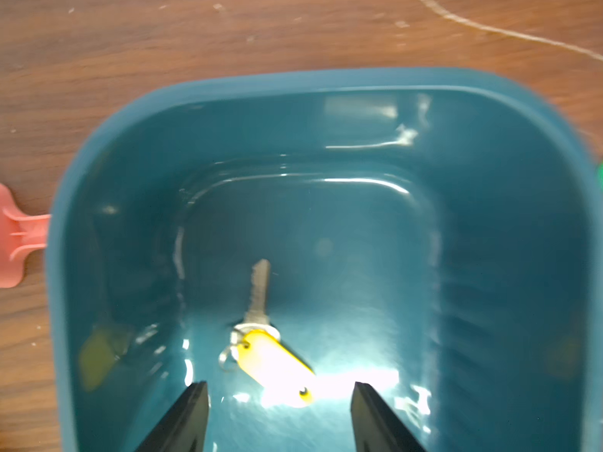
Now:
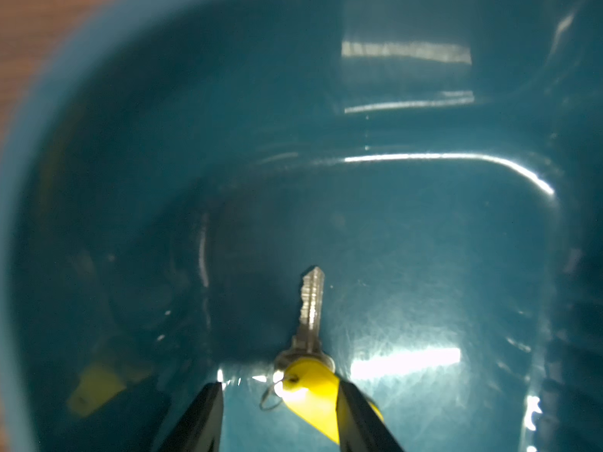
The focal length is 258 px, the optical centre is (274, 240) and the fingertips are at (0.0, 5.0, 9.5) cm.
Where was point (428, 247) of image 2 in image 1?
[342, 246]
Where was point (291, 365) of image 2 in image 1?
[244, 334]
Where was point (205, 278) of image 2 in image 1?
[179, 266]
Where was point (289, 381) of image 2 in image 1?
[243, 347]
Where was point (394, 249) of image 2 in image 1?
[319, 246]
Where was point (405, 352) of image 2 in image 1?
[329, 324]
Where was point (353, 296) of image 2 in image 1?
[291, 282]
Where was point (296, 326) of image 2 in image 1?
[248, 304]
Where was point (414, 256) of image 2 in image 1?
[333, 252]
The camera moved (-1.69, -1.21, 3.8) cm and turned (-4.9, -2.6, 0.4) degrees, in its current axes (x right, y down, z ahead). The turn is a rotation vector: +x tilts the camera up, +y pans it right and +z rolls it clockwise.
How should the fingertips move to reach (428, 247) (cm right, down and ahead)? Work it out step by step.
Match in image 1: (342, 246)
Lens distortion: small
Without the rotation = (342, 246) rotated by (4.9, 2.6, -0.4) degrees = (355, 223)
Parallax in x = 355 - 428 = -73 px
Pixels from centre = 355 - 274 = 81 px
Depth = (focal length * move right - pixels from centre * move ahead) / parallax = (258 * (-1.69) - 81 * 3.8) / (-73) = (-436.02 - 307.8) / (-73) = -743.82 / (-73) = 10.2 cm
Right of the camera = (x - centre x) * depth / focal length = (428 - 274) * 10.2 / 258 = 6.1 cm
Down from the camera = (y - centre y) * depth / focal length = (247 - 240) * 10.2 / 258 = 0.3 cm
From the fingertips = (right, down, depth) - fingertips = (6.1, 0.3, 10.2) - (0.0, 5.0, 9.5) = (6.1, -4.7, 0.7) cm
Between the fingers? no
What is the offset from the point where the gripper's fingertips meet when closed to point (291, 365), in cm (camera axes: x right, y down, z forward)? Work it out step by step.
Match in image 1: (244, 334)
Lens distortion: small
Without the rotation = (244, 334) rotated by (4.9, 2.6, -0.4) degrees = (257, 310)
Parallax in y = 310 - 365 = -55 px
Pixels from centre = 310 - 240 = 70 px
Depth = (focal length * move down - pixels from centre * move ahead) / parallax = (258 * (-1.21) - 70 * 3.8) / (-55) = (-312.18 - 266) / (-55) = -578.18 / (-55) = 10.5 cm
Right of the camera ~ 0.7 cm
Down from the camera ~ 4.7 cm
From the fingertips = (right, down, depth) - fingertips = (0.7, 4.7, 10.5) - (0.0, 5.0, 9.5) = (0.7, -0.3, 1.0) cm
Between the fingers? maybe
